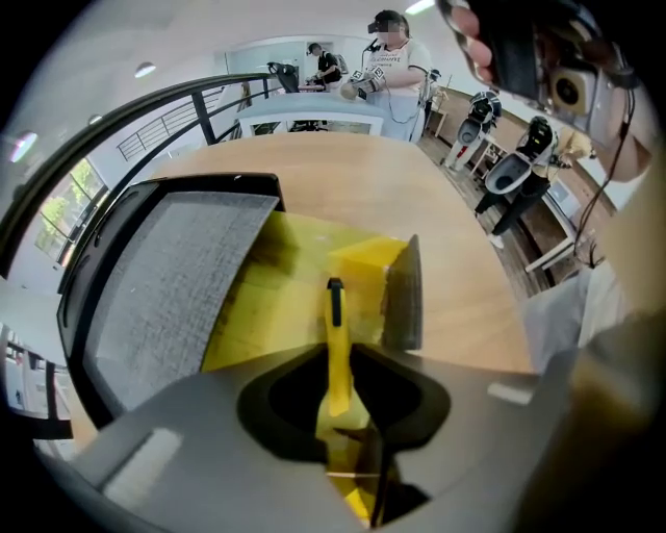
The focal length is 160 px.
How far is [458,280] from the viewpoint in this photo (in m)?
0.161

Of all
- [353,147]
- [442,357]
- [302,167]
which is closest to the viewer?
[442,357]

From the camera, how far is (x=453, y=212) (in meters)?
0.221

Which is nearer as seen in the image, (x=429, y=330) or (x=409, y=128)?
(x=429, y=330)

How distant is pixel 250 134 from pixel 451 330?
112.1 centimetres

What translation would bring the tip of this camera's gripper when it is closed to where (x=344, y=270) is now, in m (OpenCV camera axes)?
(0.000, -0.049, 0.048)

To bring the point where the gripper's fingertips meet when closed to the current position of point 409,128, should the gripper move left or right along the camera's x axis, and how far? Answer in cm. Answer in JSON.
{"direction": "right", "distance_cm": 51.9}

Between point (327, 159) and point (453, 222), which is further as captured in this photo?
point (327, 159)

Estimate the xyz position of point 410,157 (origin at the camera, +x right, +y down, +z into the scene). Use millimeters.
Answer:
(174, -257, 309)

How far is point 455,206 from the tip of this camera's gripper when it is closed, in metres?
0.284

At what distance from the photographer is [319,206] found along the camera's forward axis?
0.201 meters

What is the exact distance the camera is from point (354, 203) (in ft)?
0.682

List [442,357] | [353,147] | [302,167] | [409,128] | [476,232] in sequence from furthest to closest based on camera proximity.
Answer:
[409,128] → [353,147] → [302,167] → [476,232] → [442,357]

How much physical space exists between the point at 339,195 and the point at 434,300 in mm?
183

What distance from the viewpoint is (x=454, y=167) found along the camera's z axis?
81.12 inches

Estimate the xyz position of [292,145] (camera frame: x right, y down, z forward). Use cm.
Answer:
(-10.0, -27.3, 29.7)

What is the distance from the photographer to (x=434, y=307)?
144mm

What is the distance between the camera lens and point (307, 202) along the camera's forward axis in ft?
0.668

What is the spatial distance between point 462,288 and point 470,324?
0.138 feet

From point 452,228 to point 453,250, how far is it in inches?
1.76

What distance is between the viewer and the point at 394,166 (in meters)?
0.276

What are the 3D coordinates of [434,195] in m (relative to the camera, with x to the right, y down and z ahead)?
(0.173, -0.126, 0.239)

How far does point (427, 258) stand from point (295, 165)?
0.266 metres

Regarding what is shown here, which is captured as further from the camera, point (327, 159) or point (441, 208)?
point (327, 159)

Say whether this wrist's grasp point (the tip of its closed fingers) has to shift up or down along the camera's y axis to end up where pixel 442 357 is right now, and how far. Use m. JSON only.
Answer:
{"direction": "down", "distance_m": 0.034}

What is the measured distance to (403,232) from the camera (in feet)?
0.618

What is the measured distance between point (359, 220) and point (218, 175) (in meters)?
0.158
